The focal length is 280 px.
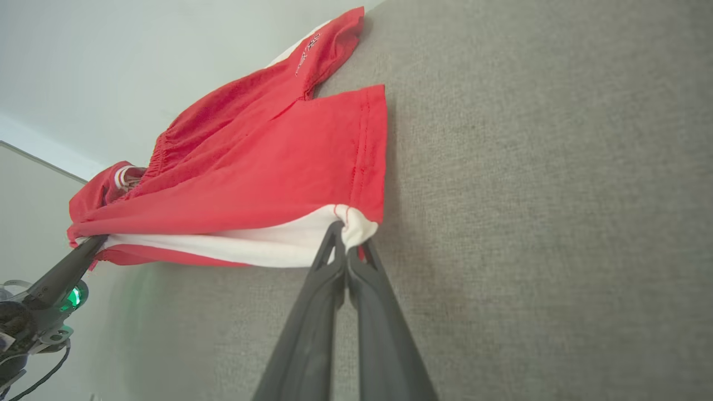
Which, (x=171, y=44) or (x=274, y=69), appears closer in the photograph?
(x=274, y=69)

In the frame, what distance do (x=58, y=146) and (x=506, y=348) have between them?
4.349 ft

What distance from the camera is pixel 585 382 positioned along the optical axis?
0.330 ft

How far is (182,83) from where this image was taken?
616mm

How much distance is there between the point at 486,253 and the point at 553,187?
47 mm

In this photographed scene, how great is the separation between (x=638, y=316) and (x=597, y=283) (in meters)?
0.02

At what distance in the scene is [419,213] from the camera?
17.2 cm

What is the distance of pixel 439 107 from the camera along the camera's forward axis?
20.4 cm

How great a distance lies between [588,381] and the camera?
101 millimetres

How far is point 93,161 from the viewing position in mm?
900

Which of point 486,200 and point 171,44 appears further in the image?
point 171,44

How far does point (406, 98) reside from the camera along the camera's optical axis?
0.23 meters

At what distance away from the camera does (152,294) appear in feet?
1.05

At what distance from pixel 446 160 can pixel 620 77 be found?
0.10m

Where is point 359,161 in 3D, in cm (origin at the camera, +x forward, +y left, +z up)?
(19.8, -0.1, 4.3)

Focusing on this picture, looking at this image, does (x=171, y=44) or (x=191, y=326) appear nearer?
(x=191, y=326)

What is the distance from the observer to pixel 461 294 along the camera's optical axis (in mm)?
138

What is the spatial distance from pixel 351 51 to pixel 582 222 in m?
0.27

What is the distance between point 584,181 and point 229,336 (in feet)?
0.84

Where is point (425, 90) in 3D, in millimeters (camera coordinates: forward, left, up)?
(216, -54, 104)

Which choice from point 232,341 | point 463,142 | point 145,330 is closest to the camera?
point 463,142

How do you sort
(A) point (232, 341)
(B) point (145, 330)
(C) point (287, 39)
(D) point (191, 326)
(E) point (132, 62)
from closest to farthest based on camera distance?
(A) point (232, 341)
(D) point (191, 326)
(B) point (145, 330)
(C) point (287, 39)
(E) point (132, 62)

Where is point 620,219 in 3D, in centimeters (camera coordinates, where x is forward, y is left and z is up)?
(11.7, -11.6, 0.1)
